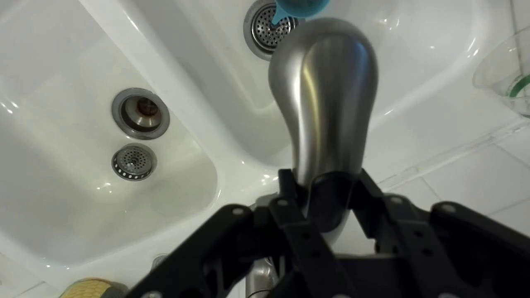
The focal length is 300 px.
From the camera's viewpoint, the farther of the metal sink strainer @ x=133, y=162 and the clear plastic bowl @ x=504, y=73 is the metal sink strainer.
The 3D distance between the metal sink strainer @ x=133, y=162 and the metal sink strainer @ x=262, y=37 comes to 0.371 m.
